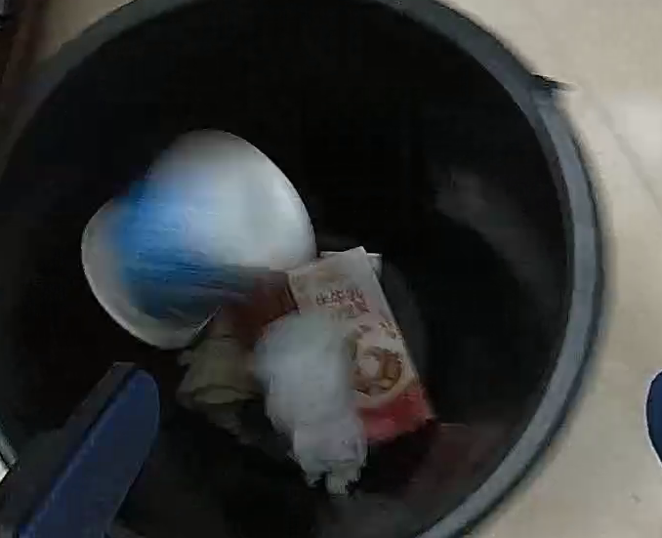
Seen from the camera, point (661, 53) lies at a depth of 0.493 m.
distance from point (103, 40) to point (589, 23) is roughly 0.466 m
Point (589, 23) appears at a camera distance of 0.506 m.
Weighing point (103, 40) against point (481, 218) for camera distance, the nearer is point (103, 40).
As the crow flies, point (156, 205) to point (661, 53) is 0.503 m.
